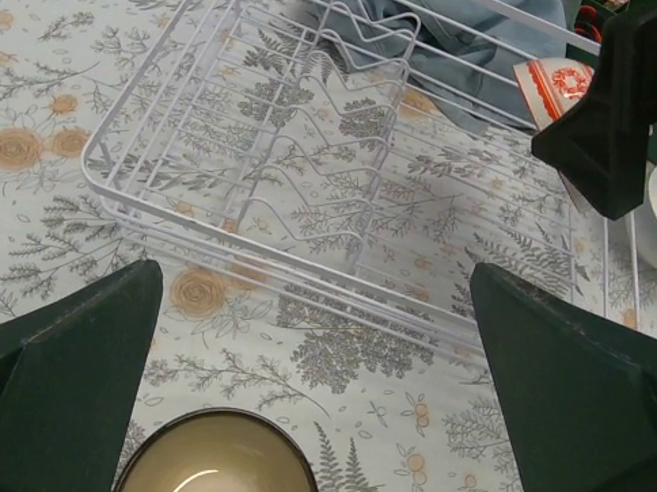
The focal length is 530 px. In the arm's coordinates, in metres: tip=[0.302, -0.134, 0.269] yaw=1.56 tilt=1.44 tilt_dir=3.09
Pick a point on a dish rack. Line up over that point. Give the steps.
Dish rack: pixel (269, 152)
Spot straight below the gripper: (224, 408)
Offset right in the picture ≈ 0.023 m
Offset up in the picture ≈ 0.223 m
Picture right, in the arm's axes = (cos(yaw), sin(yaw)) = (cos(1.56), sin(1.56)) = (0.011, 1.000)
Picture up, in the arm's axes = (-sin(yaw), cos(yaw)) = (-1.000, 0.011)
Move = offset right × picture right + offset up × picture up = 0.023 × (0.011, 1.000) + 0.223 × (-1.000, 0.011) = (-0.223, 0.025) m
Goal = tip + move = (0.302, -0.134) + (-0.223, 0.025) = (0.079, -0.109) m
Distance to move = √((-0.223)² + 0.025²) = 0.224 m
Lined up to begin with (within 0.02 m)? 0.224 ≥ 0.02, so no
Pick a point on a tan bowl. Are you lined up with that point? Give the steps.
Tan bowl: pixel (220, 469)
Spot straight below the gripper: (224, 408)
Offset right in the picture ≈ 0.005 m
Offset up in the picture ≈ -0.028 m
Picture right, in the arm's axes = (cos(yaw), sin(yaw)) = (cos(1.56), sin(1.56)) = (0.011, 1.000)
Picture up, in the arm's axes = (-sin(yaw), cos(yaw)) = (-1.000, 0.011)
Move = offset right × picture right + offset up × picture up = 0.005 × (0.011, 1.000) + (-0.028) × (-1.000, 0.011) = (0.028, 0.005) m
Goal = tip + move = (0.302, -0.134) + (0.028, 0.005) = (0.330, -0.129) m
Distance to move = √(0.028² + 0.005²) = 0.028 m
Lined up (within 0.02 m)? 0.028 ≥ 0.02, so no
